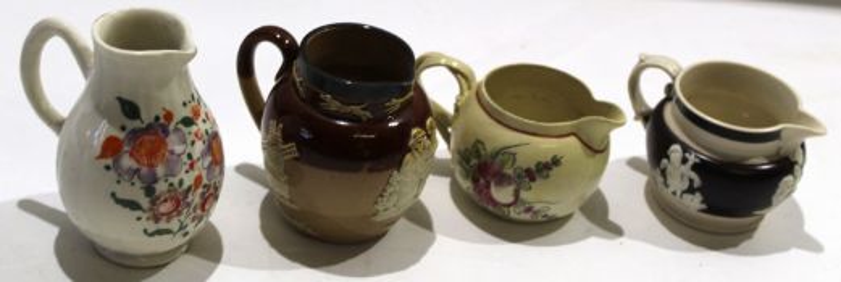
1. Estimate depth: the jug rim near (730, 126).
70.9 cm.
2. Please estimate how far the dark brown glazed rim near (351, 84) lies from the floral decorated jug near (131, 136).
10.2 cm.
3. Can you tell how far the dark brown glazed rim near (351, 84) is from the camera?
64.8 cm.
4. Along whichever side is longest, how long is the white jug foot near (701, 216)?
5.9 cm.
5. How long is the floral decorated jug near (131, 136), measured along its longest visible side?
11.4 cm.
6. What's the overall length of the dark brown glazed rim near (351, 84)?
5.4 cm.
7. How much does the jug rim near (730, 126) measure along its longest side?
7.9 cm.
